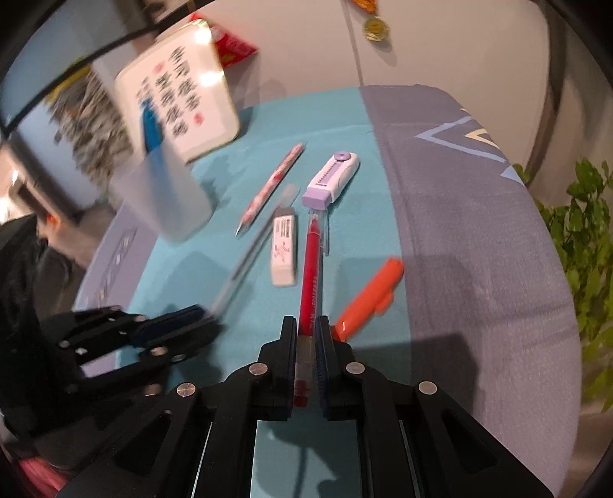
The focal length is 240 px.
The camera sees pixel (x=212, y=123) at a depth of 29 centimetres.
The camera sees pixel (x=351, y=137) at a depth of 24 centimetres.
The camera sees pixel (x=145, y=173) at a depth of 15 centimetres.
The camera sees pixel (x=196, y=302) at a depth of 17 centimetres.
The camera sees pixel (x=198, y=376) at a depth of 14 centimetres.
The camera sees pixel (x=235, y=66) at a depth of 44 centimetres.
